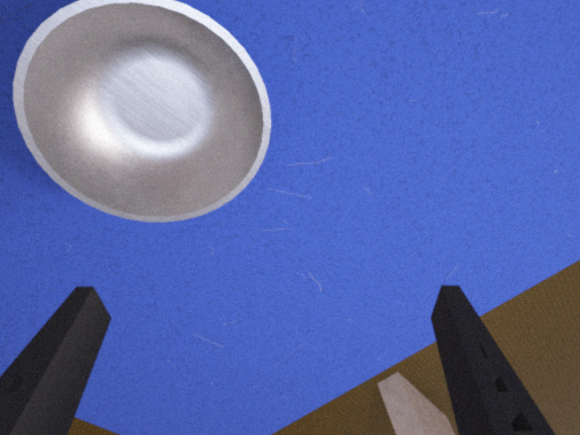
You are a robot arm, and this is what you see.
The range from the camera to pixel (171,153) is 18.6 cm.
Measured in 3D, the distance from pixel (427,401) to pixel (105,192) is 232.6 cm.
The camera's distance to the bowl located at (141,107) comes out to 17.2 cm.
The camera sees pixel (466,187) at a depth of 23.2 cm.
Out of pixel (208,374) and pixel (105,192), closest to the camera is pixel (105,192).
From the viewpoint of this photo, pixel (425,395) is 213.0 cm away.
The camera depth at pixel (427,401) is 212.6 cm.
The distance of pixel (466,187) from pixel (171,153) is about 16.6 cm.
